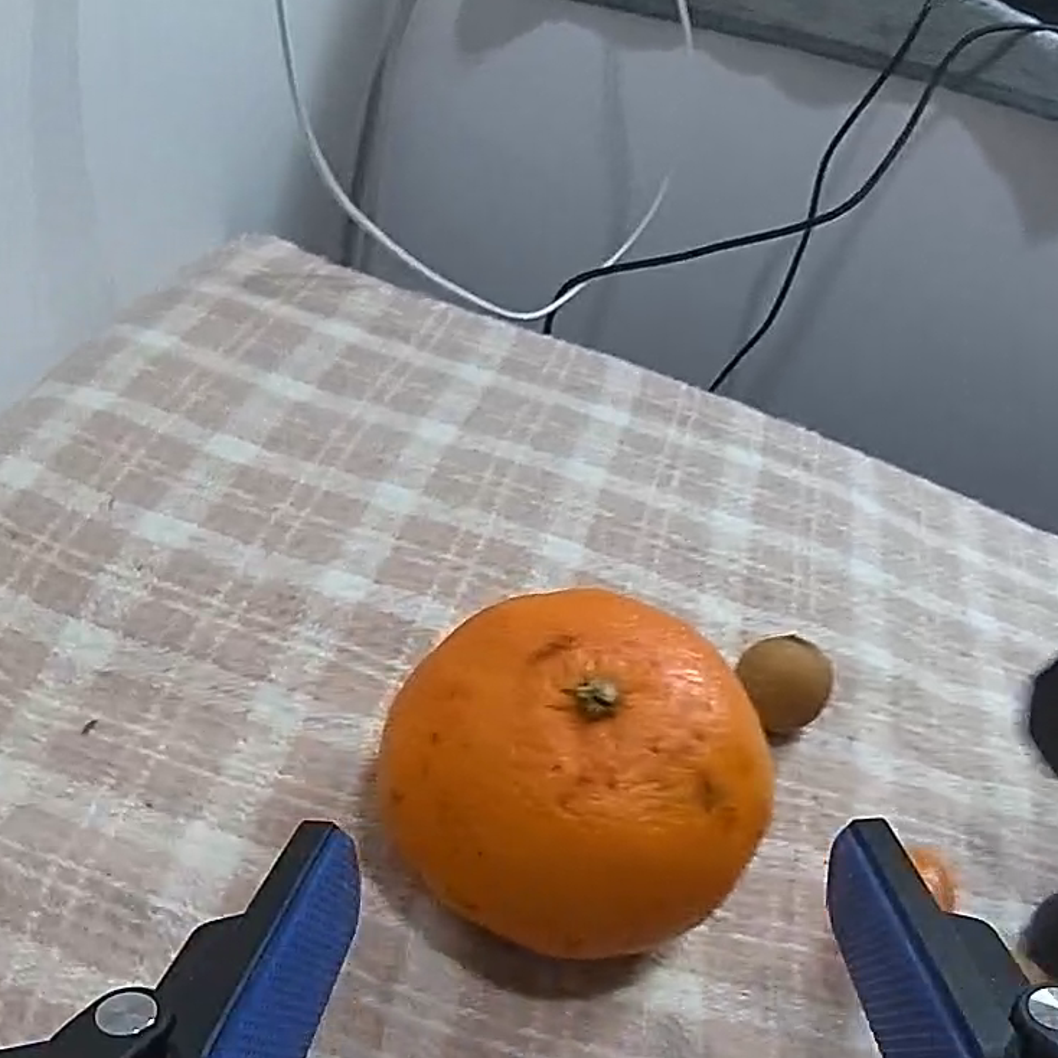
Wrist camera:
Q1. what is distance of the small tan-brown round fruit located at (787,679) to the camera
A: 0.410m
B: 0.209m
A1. B

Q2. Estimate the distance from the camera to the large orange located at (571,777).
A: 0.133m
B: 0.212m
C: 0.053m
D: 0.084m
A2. A

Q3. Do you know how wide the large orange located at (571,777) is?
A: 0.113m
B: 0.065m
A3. B

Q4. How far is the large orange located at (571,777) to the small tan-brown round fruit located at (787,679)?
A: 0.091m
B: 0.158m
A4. A

